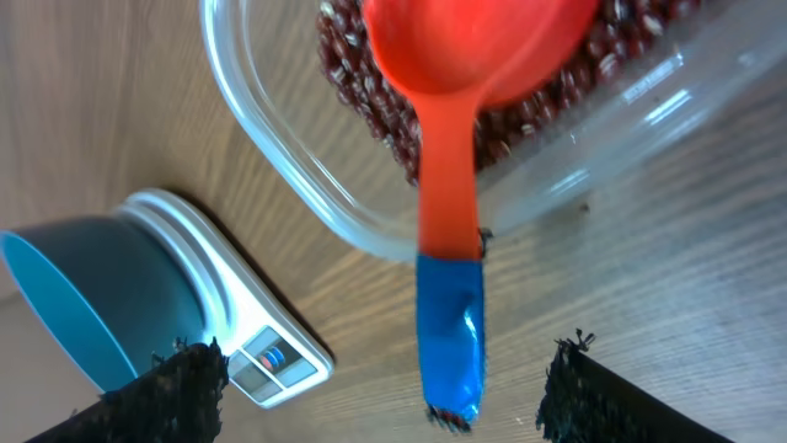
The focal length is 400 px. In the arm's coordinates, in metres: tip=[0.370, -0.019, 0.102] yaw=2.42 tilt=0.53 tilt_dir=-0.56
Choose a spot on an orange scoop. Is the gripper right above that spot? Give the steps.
Orange scoop: pixel (469, 53)
Where the gripper would land: (428, 314)
Error right in the picture ≈ -0.008 m (as if seen from straight overhead; perspective puts the point's pixel right of the landing spot)
Error up in the picture ≈ 0.064 m
Picture right, in the arm's axes = (cos(yaw), sin(yaw)) = (cos(2.42), sin(2.42)) = (-0.751, 0.661)
Picture up, in the arm's axes = (-sin(yaw), cos(yaw)) = (-0.661, -0.751)
Move = error right × picture right + error up × picture up = -0.008 × (-0.751, 0.661) + 0.064 × (-0.661, -0.751) = (-0.036, -0.053) m
Target = tip + move = (0.370, -0.019) + (-0.036, -0.053) = (0.334, -0.072) m
Distance to move = √((-0.036)² + (-0.053)²) = 0.064 m
Lined up (within 0.02 m)? 0.064 ≥ 0.02, so no
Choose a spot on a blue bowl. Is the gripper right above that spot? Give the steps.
Blue bowl: pixel (105, 287)
Where the gripper would land: (428, 314)
Error right in the picture ≈ -0.217 m
Error up in the picture ≈ -0.080 m (as if seen from straight overhead; perspective puts the point's pixel above the landing spot)
Picture right, in the arm's axes = (cos(yaw), sin(yaw)) = (cos(2.42), sin(2.42)) = (-0.751, 0.661)
Picture up, in the arm's axes = (-sin(yaw), cos(yaw)) = (-0.661, -0.751)
Move = error right × picture right + error up × picture up = -0.217 × (-0.751, 0.661) + (-0.080) × (-0.661, -0.751) = (0.216, -0.083) m
Target = tip + move = (0.370, -0.019) + (0.216, -0.083) = (0.586, -0.102) m
Distance to move = √(0.216² + (-0.083)²) = 0.231 m
Lined up (within 0.02 m)? 0.231 ≥ 0.02, so no
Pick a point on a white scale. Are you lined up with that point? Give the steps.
White scale: pixel (279, 361)
Where the gripper would land: (428, 314)
Error right in the picture ≈ -0.161 m
Error up in the picture ≈ -0.185 m
Picture right, in the arm's axes = (cos(yaw), sin(yaw)) = (cos(2.42), sin(2.42)) = (-0.751, 0.661)
Picture up, in the arm's axes = (-sin(yaw), cos(yaw)) = (-0.661, -0.751)
Move = error right × picture right + error up × picture up = -0.161 × (-0.751, 0.661) + (-0.185) × (-0.661, -0.751) = (0.243, 0.033) m
Target = tip + move = (0.370, -0.019) + (0.243, 0.033) = (0.613, 0.014) m
Distance to move = √(0.243² + 0.033²) = 0.245 m
Lined up (within 0.02 m)? 0.245 ≥ 0.02, so no
